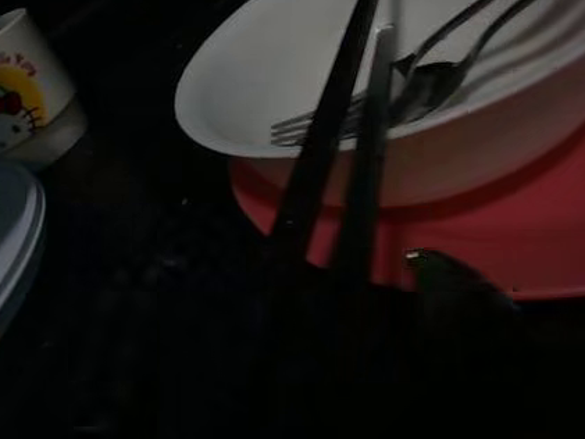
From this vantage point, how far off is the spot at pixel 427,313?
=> 8.9 cm
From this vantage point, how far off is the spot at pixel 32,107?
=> 31.8 cm
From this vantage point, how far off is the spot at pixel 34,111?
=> 31.9 cm
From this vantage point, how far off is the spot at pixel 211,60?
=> 22.5 cm
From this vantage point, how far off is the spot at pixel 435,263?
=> 9.6 cm
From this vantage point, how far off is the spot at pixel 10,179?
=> 30.3 cm
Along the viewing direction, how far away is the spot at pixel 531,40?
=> 20.0 cm
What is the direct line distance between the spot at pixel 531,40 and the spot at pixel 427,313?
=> 15.0 cm
